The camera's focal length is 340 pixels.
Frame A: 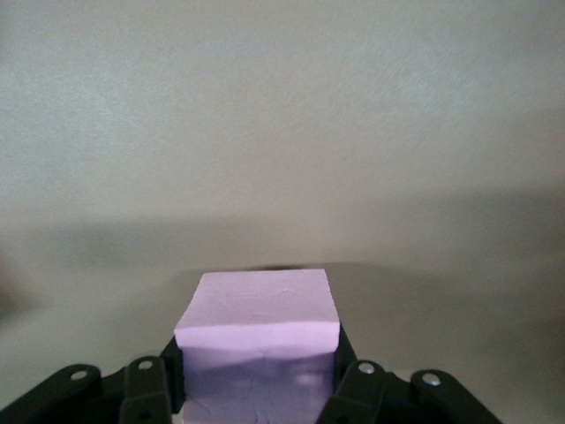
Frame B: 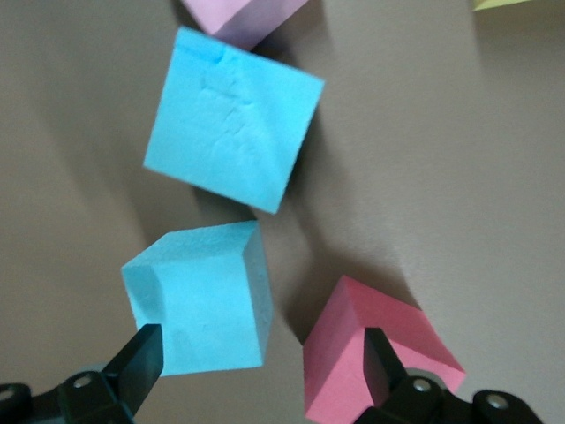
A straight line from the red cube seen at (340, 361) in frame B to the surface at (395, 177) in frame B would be one hundred seven millimetres long.
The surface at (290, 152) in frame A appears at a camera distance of one hundred ninety-eight millimetres.
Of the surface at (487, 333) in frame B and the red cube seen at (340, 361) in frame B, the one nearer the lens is the red cube seen at (340, 361) in frame B.
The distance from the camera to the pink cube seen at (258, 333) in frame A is one hundred twenty-two millimetres.
